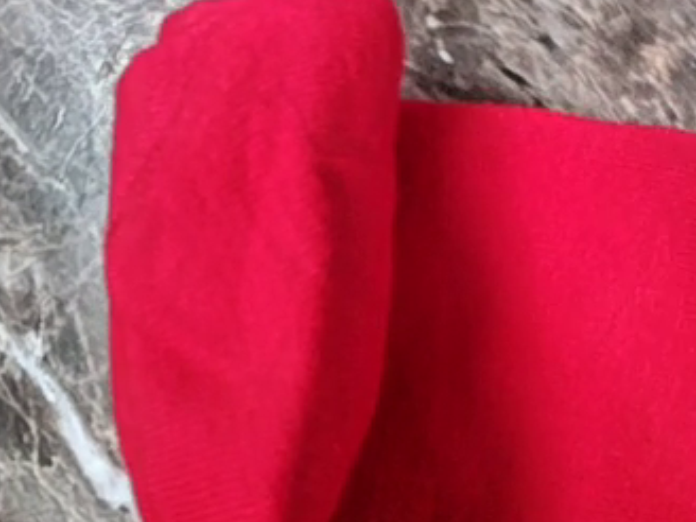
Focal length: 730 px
Answer this for the image: pixel (620, 64) closer to the camera than pixel (219, 166)? True or false?
Answer: False.
Pixel (196, 134) and pixel (673, 287): distance (centimetres)?
Answer: Approx. 5.2 cm.
Based on this photo, what's the distance between pixel (508, 457) and pixel (620, 64) (centimetres)?
Answer: Approx. 5.0 cm.
What's the 3D distance pixel (421, 276) to pixel (219, 166) (centimetres)?
Answer: Approx. 3.0 cm.
Depth of pixel (508, 457) from the viewer (centimetres)?
Answer: Approx. 7.9 cm.
Let me know the depth of pixel (421, 276). In centimetres, please.
Answer: Approx. 8.3 cm.
